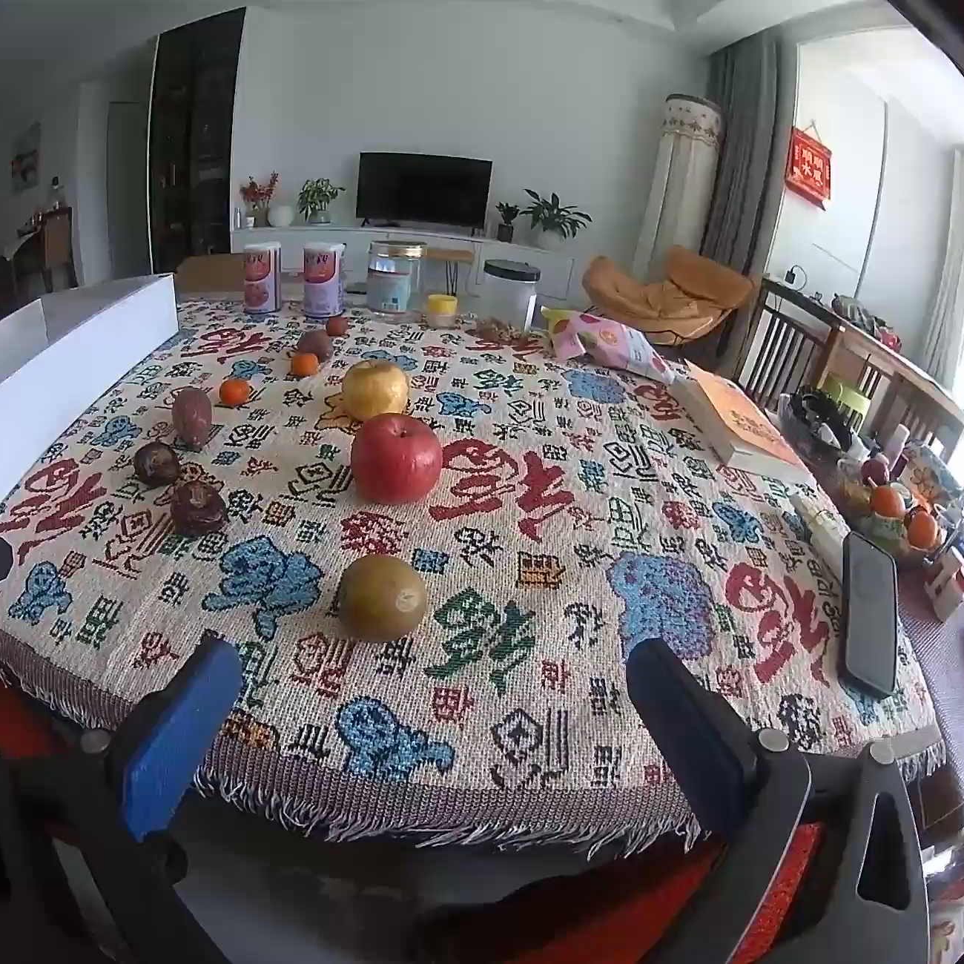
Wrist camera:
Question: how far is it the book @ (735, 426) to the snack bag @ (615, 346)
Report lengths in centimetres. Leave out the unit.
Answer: 21.6

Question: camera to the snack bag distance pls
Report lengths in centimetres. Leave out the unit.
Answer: 58.6

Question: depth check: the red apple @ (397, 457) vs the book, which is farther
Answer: book

